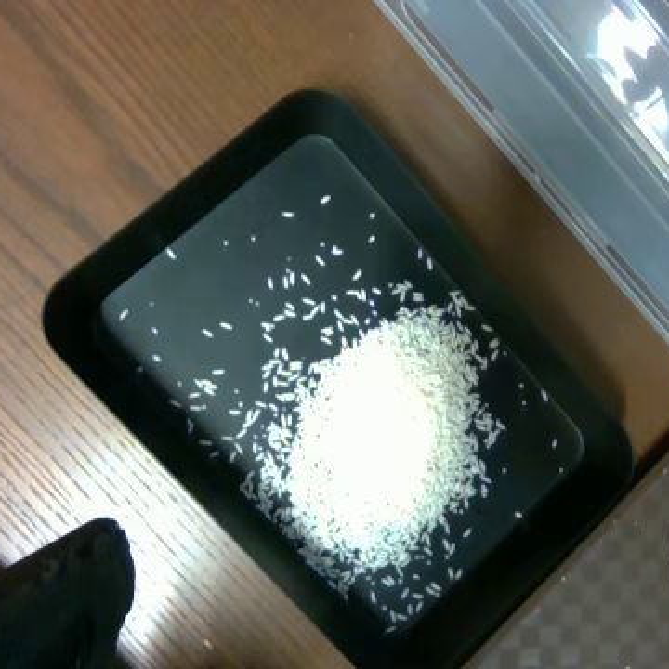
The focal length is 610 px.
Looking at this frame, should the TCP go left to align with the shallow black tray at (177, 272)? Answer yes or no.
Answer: Yes.
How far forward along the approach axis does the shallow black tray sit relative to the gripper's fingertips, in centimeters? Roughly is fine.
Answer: About 24 cm.
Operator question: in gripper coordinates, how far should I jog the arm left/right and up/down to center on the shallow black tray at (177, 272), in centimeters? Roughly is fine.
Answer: Left by 12 cm; down by 4 cm.
